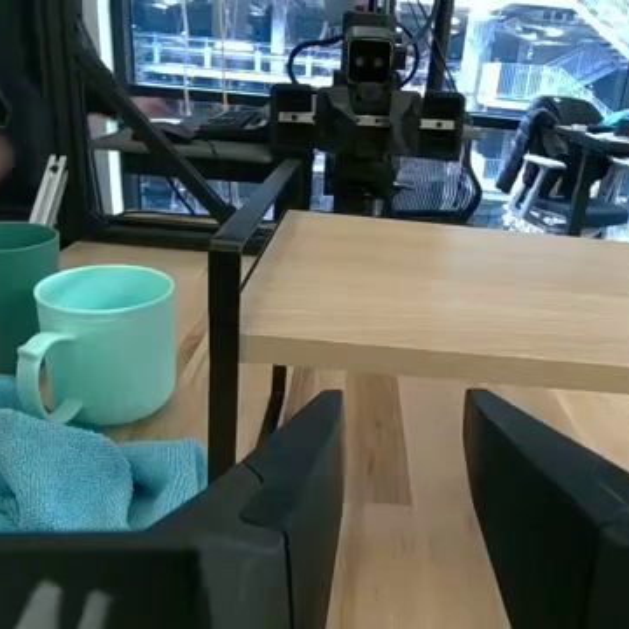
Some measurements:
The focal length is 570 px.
Prompt: If you trim the photo inward from its left edge, which gets cut off first, the light turquoise mug seen at column 105, row 346 or the green cup seen at column 0, row 255?
Response: The green cup

Prompt: To slide the light turquoise mug seen at column 105, row 346 away from the green cup seen at column 0, row 255, which way do I push it, right or left, from the camera's view?
Response: Right

